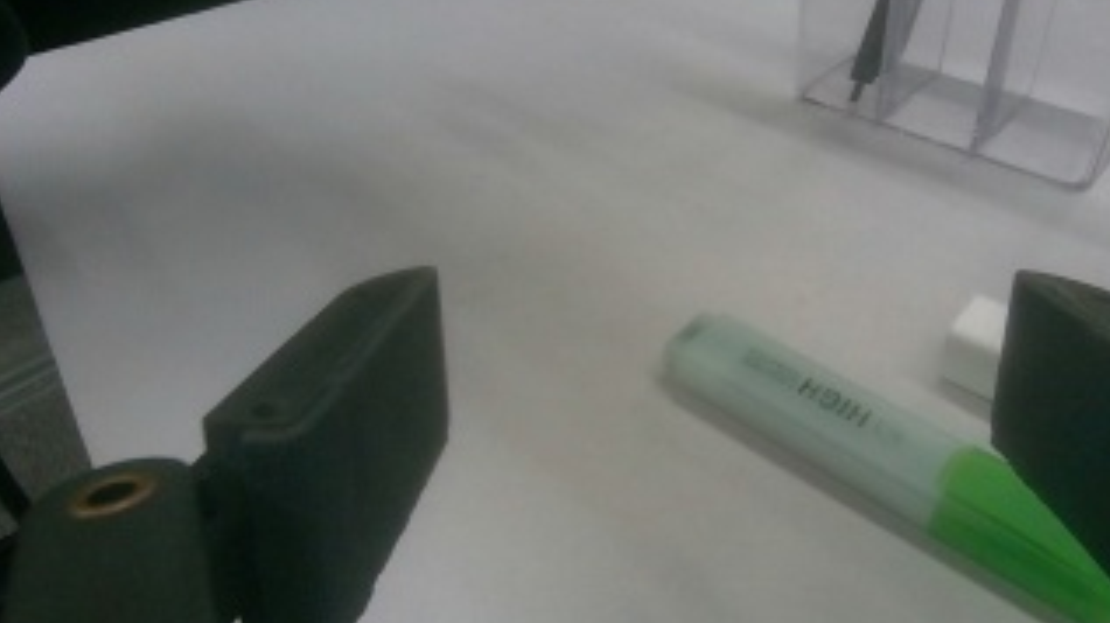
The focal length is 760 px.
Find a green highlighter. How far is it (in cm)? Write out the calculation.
Position in the image: (891, 460)
Edges: (880, 502), (927, 424)
Span in pixels = sqrt((927 - 880)**2 + (502 - 424)**2) = 91 px
True span ~ 2.3 cm
Depth = focal length * true span / span in pixels = 760 * 2.3 / 91 = 19.2 cm
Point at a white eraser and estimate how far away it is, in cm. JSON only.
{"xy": [968, 348], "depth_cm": 20.1}
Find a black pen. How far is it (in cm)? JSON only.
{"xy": [880, 5], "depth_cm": 28.8}
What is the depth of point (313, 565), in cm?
6.5
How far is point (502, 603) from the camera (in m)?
0.174
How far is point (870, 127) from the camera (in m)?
0.322
